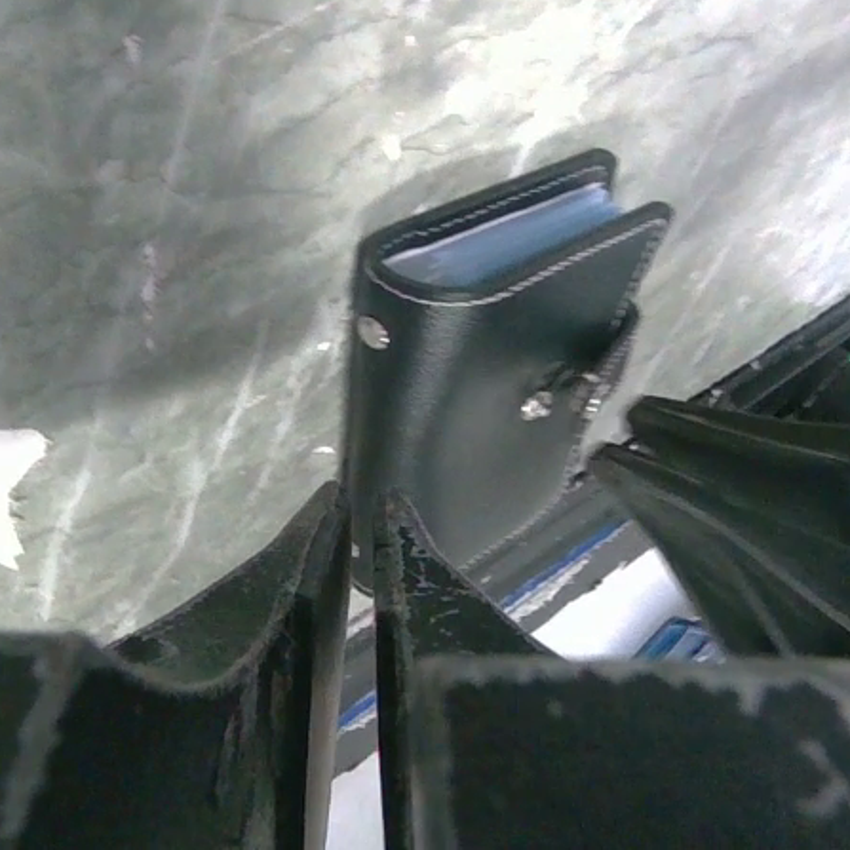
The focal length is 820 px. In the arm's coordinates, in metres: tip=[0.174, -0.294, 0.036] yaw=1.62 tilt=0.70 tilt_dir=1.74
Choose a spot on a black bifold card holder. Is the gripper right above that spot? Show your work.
Black bifold card holder: at (495, 280)
Going straight down, the gripper lands at: (264, 395)
Gap right in the image ≈ 0.042 m
Gap up in the image ≈ 0.021 m
Image right, in the arm's axes = (cos(yaw), sin(yaw)) = (cos(1.62), sin(1.62)) = (-0.049, 0.999)
Image up, in the arm's axes = (-sin(yaw), cos(yaw)) = (-0.999, -0.049)
Move = gap right × image right + gap up × image up = 0.042 × (-0.049, 0.999) + 0.021 × (-0.999, -0.049) = (-0.023, 0.041) m
New position = tip + move = (0.174, -0.294) + (-0.023, 0.041) = (0.151, -0.253) m
Distance to move = √((-0.023)² + 0.041²) = 0.047 m
Lined up (within 0.02 m)? 0.047 ≥ 0.02, so no
